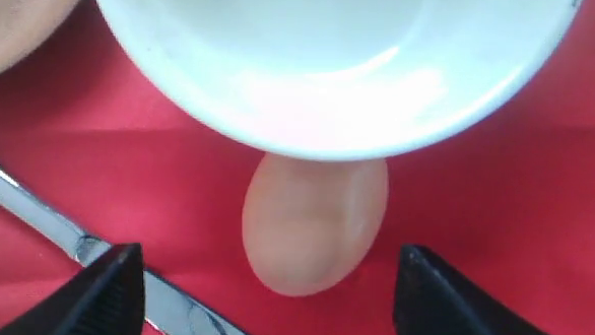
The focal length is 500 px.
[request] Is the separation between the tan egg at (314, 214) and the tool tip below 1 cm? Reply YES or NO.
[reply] NO
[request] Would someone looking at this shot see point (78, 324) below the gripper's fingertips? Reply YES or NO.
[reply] YES
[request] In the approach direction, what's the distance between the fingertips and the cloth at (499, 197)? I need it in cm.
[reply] 5.5
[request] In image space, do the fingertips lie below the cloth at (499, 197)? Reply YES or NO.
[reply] YES
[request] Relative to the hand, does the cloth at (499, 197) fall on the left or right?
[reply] right
